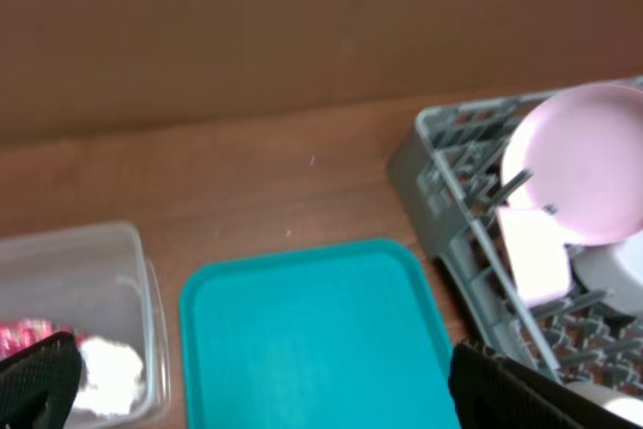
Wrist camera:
In a straight line, how far is the white tissue seen at (111, 364) from the fingertips? I need it in mm. Tell me briefly.
I estimate 363 mm.
distance camera the red wrapper seen at (4, 330)
I need it in mm. Tell me briefly.
Somewhere near 412 mm.
My fingers vs the red wrapper seen at (4, 330): how far apart, left to right? I need it in mm. Tell me briefly.
Approximately 281 mm to the left.
